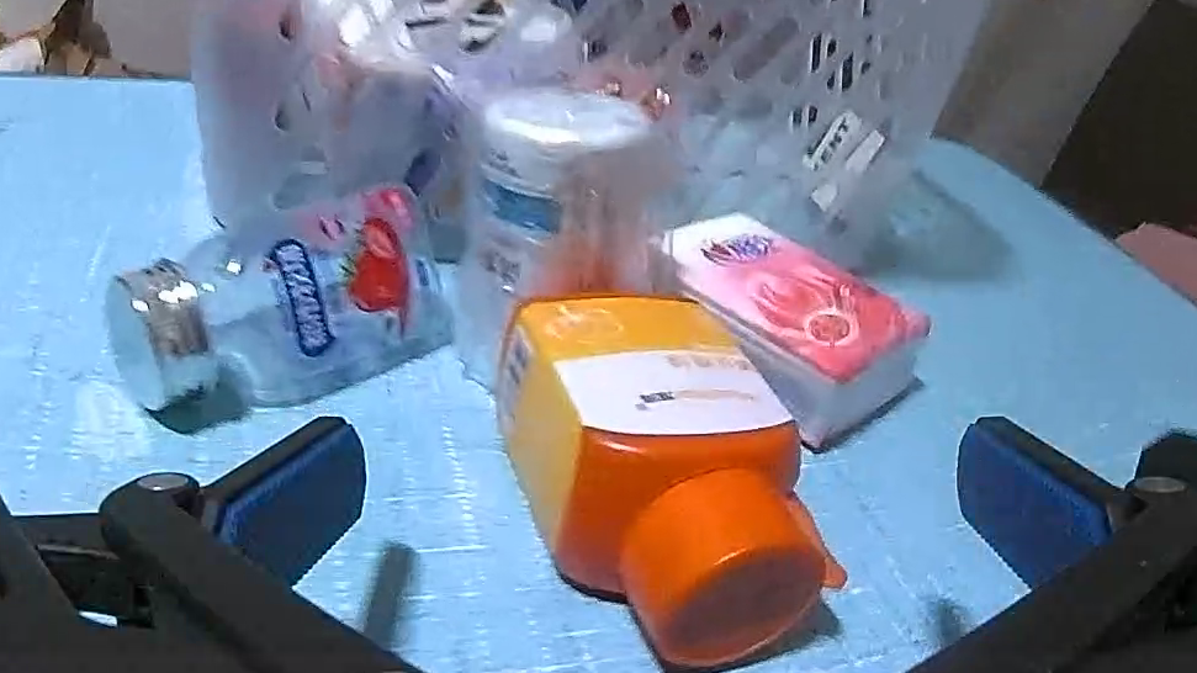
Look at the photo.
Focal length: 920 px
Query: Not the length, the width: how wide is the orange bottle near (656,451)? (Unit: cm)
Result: around 5.1 cm
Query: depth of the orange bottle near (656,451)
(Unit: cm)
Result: around 15.3 cm
